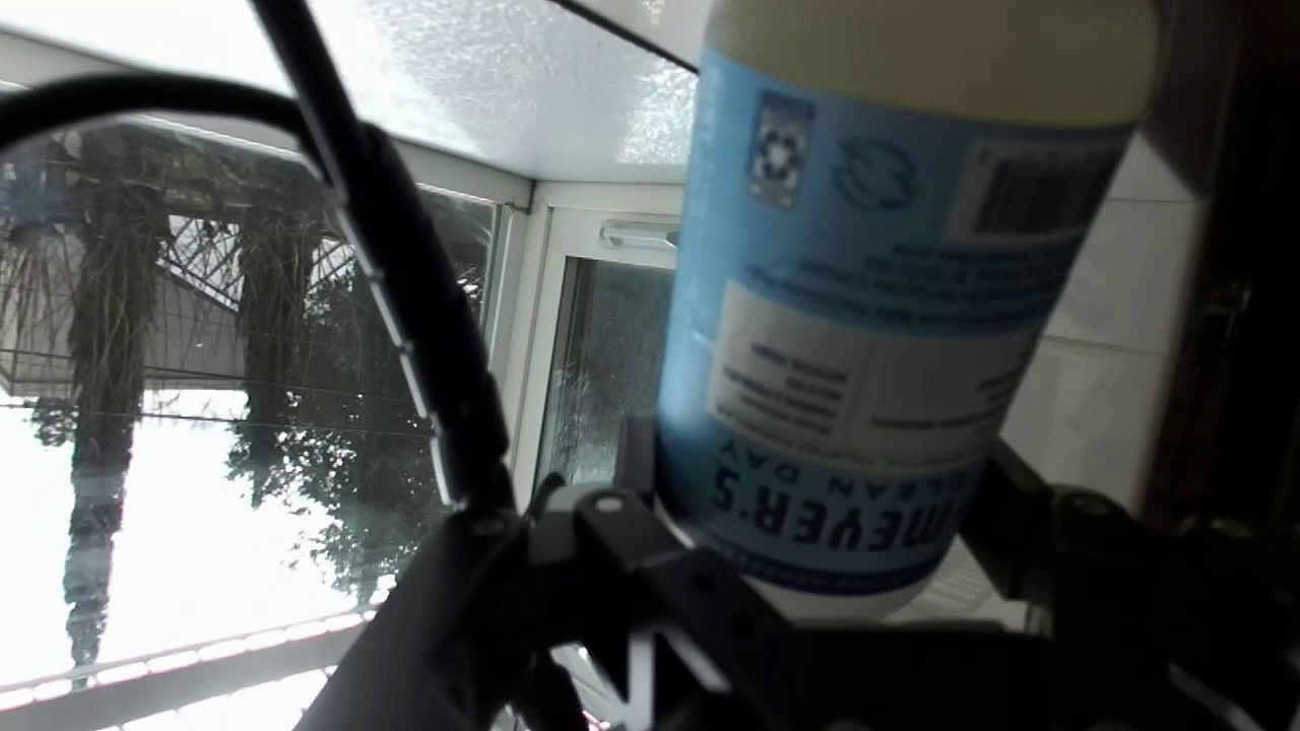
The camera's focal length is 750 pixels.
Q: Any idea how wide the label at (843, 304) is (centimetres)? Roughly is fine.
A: 5 cm or so.
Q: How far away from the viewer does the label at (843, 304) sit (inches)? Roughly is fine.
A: The camera is 4 in from the label at (843, 304).
